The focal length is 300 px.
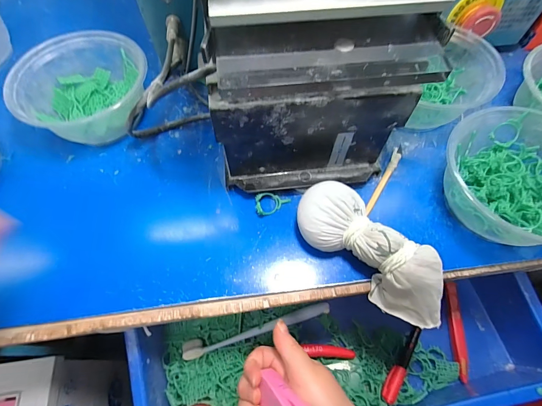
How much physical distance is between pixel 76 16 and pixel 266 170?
0.406 m

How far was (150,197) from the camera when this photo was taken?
310mm

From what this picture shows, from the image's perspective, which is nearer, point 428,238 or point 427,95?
point 428,238

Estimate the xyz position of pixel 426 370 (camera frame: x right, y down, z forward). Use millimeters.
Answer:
(183, 198, 358)

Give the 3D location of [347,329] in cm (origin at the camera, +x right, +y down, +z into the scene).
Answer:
(9.6, 15.9, 38.1)

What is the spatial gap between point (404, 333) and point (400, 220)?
166 millimetres

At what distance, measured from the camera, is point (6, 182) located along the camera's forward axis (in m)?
0.325

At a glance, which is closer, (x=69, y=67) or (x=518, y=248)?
(x=518, y=248)

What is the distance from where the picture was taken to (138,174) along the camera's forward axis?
322mm

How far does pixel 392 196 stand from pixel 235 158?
164mm

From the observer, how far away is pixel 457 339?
1.203ft

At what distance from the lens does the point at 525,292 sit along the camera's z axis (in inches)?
12.87

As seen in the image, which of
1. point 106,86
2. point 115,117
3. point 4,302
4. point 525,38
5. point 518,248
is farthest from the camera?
point 525,38

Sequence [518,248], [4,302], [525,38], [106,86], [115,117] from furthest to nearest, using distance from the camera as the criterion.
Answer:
[525,38], [106,86], [115,117], [518,248], [4,302]

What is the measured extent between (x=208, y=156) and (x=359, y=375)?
0.310 meters

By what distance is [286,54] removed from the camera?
183mm

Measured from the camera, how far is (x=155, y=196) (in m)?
0.311

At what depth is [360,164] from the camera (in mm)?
309

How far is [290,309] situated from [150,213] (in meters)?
0.209

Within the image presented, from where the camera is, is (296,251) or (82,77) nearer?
(296,251)

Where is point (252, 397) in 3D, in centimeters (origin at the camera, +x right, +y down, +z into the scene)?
(-1.6, 16.9, 26.4)

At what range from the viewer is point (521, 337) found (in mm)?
341

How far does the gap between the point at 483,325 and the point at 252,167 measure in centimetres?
35.0
